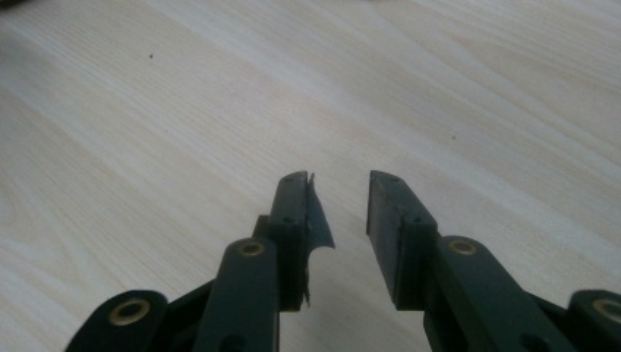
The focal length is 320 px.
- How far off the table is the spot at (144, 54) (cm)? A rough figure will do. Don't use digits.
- Zero centimetres.
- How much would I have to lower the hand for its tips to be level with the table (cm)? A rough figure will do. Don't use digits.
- Three centimetres.
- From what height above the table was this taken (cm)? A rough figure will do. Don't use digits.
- Fourteen centimetres.
